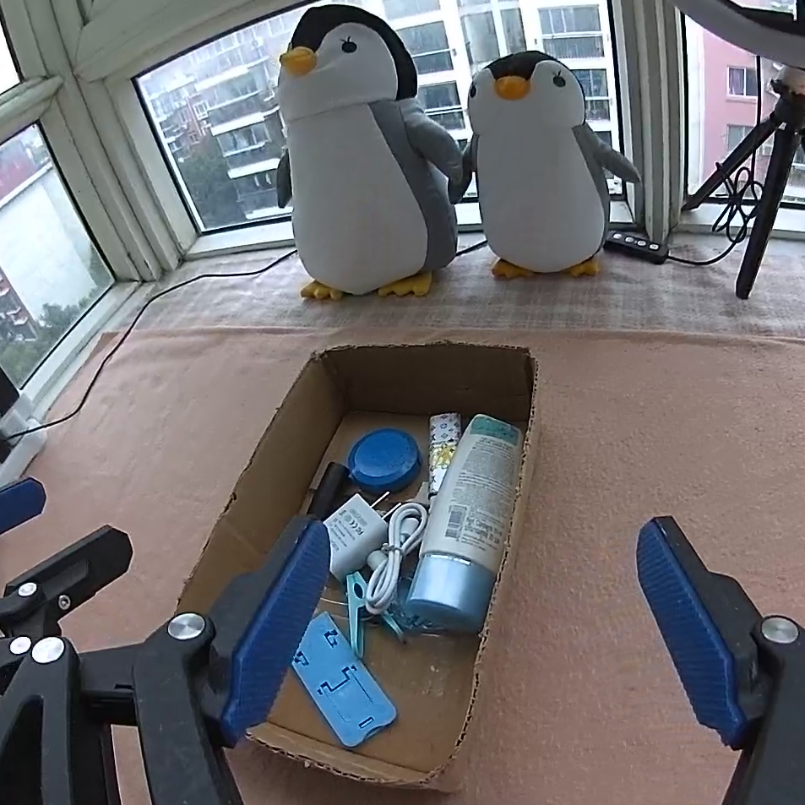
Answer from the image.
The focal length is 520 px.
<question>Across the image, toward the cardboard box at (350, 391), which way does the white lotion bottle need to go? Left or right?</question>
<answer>left</answer>
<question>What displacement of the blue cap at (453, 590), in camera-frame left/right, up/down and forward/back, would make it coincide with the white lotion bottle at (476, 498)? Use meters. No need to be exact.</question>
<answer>0.01 meters right, then 0.04 meters up, then 0.04 meters forward</answer>
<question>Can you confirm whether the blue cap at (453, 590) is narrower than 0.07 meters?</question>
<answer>yes</answer>
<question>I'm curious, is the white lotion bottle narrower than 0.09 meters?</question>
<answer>yes</answer>
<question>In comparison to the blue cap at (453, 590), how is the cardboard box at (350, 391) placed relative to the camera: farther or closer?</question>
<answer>farther</answer>
